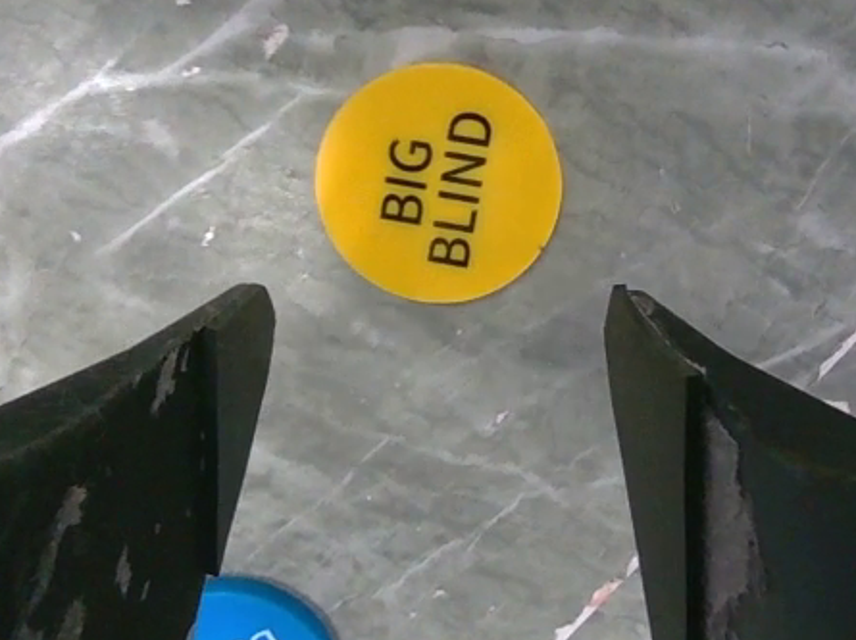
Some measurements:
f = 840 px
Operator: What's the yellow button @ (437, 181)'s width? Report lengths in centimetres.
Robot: I'd estimate 5.0 centimetres.
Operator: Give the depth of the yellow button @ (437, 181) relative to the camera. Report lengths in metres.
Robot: Depth: 0.170 metres.
